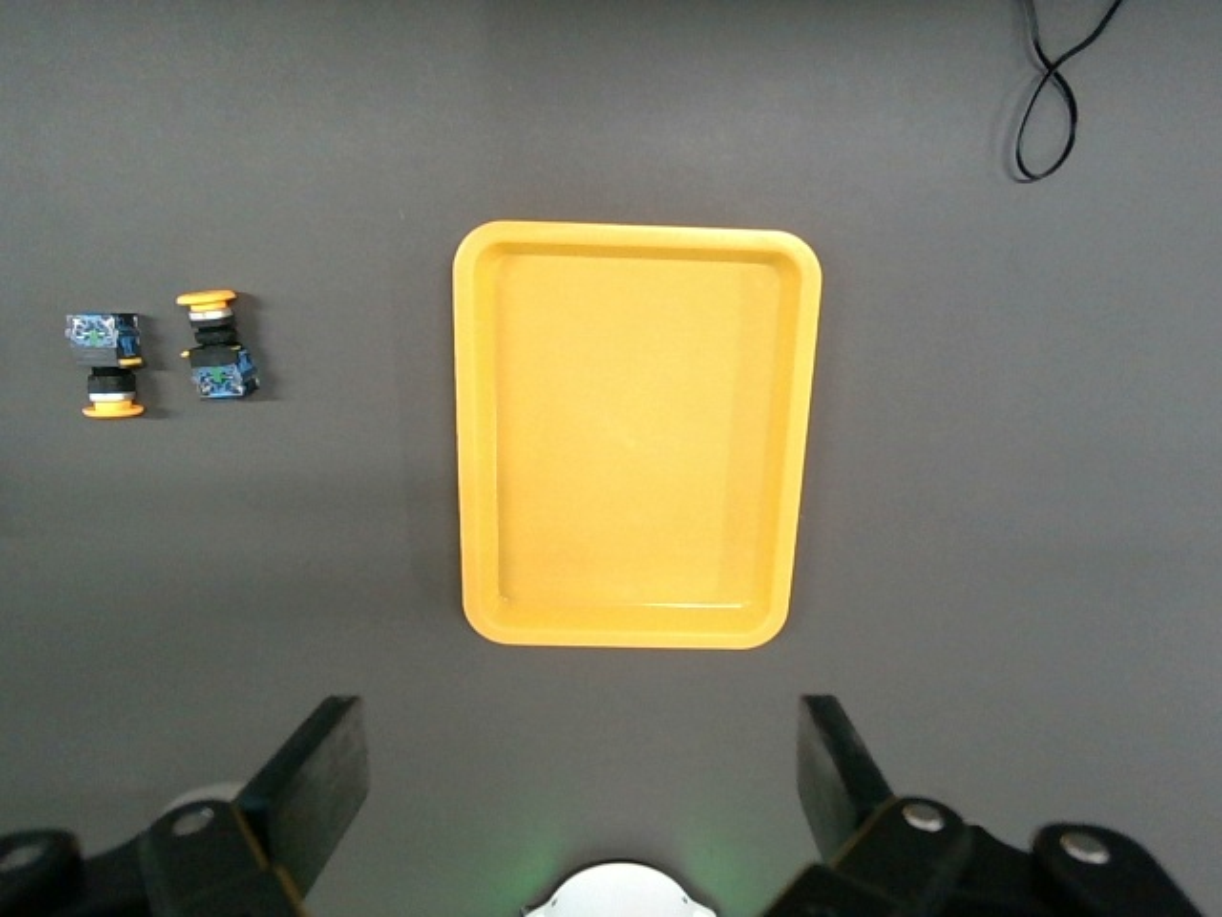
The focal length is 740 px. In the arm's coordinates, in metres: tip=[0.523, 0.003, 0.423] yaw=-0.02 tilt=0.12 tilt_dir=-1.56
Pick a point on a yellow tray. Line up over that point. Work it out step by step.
Yellow tray: pixel (634, 362)
Going straight down, the gripper lands at: (595, 408)
Error right in the image ≈ 0.031 m
Error up in the image ≈ 0.036 m
Image right, in the arm's axes = (cos(yaw), sin(yaw)) = (cos(-0.02), sin(-0.02)) = (1.000, -0.020)
Image up, in the arm's axes = (-sin(yaw), cos(yaw)) = (0.020, 1.000)
Move = error right * image right + error up * image up = 0.031 * (1.000, -0.020) + 0.036 * (0.020, 1.000) = (0.032, 0.035) m
Target = tip + move = (0.523, 0.003) + (0.032, 0.035) = (0.555, 0.038) m
Length of the move = sqrt(0.032^2 + 0.035^2) = 0.047 m
Lined up before moving (within 0.02 m)? 0.047 >= 0.02, so no
